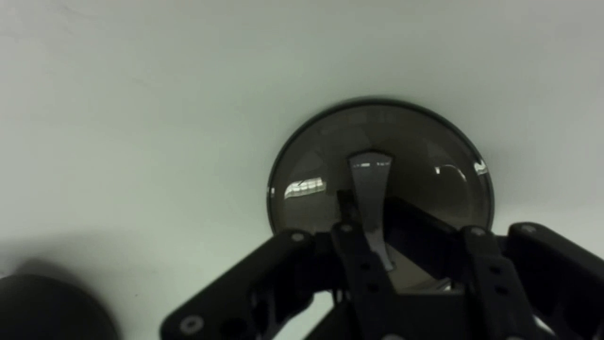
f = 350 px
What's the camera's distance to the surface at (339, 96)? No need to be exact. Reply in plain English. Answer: I'd estimate 6 inches.
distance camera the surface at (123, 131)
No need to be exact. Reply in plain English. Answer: I'd say 8 inches.
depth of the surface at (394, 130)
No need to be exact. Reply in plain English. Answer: Roughly 6 inches from the viewpoint.
